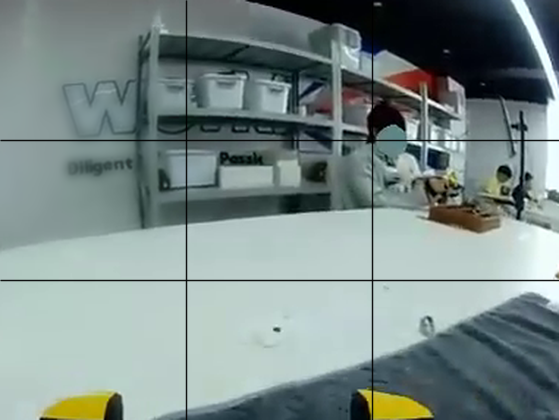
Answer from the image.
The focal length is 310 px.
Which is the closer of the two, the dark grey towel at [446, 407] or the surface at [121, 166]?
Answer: The dark grey towel at [446, 407].
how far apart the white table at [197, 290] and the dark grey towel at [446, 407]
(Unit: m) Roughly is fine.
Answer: About 0.4 m.
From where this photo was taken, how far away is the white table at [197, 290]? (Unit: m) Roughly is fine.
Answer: About 0.4 m.
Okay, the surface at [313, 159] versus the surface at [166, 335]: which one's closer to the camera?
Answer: The surface at [166, 335].
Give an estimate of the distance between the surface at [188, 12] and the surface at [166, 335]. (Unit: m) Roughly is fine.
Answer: About 2.8 m.
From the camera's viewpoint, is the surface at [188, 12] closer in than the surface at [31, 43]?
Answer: Nope.
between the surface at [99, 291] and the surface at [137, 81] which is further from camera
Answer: The surface at [137, 81].
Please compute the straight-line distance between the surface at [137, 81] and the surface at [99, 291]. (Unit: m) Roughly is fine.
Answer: About 2.3 m.
